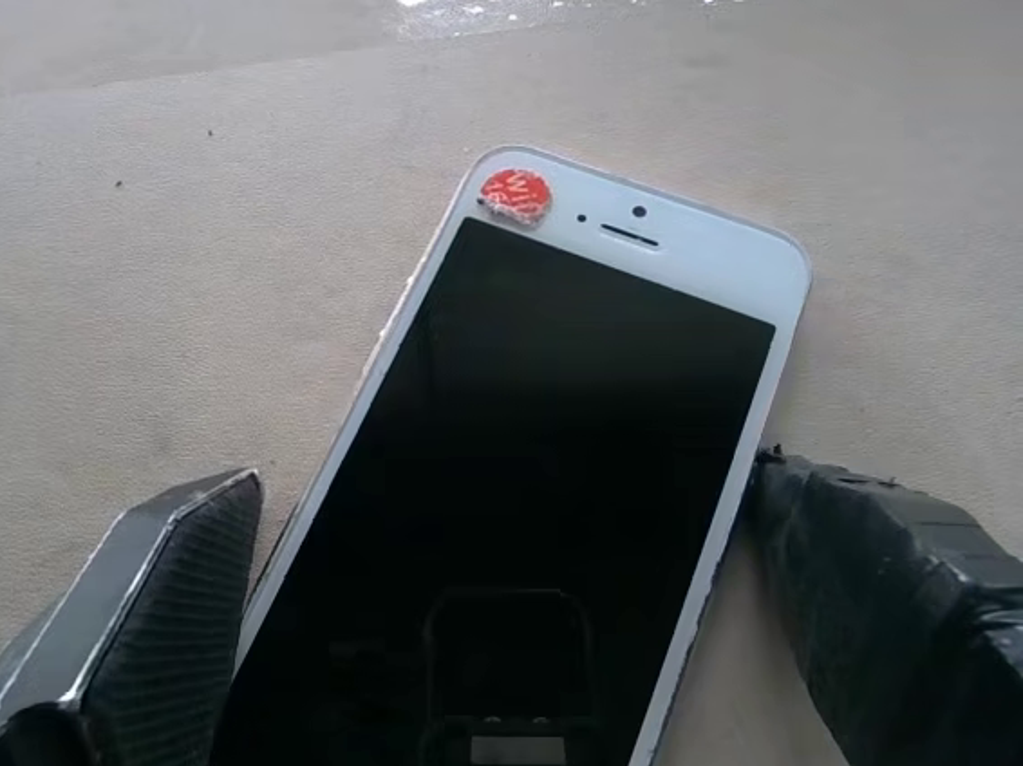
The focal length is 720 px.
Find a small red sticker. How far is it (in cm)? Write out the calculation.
Position in the image: (516, 192)
Edge pixels: (487, 181), (549, 207)
Size in pixels = √((549 − 487)² + (207 − 181)²) = 67 px
True size ≈ 1.1 cm
Depth = focal length × true size ÷ size in pixels = 720 × 1.1 ÷ 67 = 11.8 cm
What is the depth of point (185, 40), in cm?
14.9
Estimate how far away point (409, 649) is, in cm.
9.5
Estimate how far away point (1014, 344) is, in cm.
11.4
